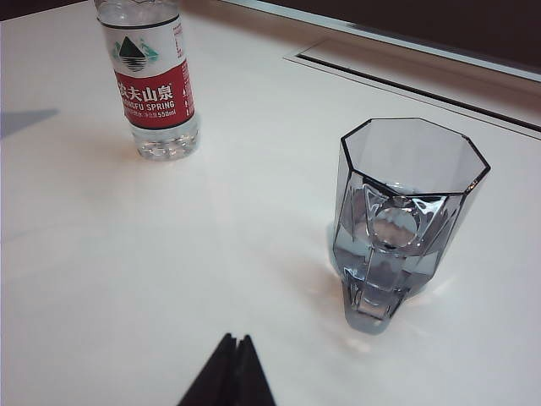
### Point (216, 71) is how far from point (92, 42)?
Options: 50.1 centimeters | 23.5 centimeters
23.5 centimeters

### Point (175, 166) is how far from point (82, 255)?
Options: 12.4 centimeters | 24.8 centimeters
12.4 centimeters

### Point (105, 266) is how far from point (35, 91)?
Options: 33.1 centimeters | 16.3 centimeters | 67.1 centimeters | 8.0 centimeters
33.1 centimeters

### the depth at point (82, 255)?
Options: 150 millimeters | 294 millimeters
294 millimeters

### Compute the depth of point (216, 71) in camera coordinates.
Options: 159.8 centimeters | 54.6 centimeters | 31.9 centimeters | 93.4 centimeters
54.6 centimeters

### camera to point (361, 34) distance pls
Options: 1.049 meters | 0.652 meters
0.652 meters

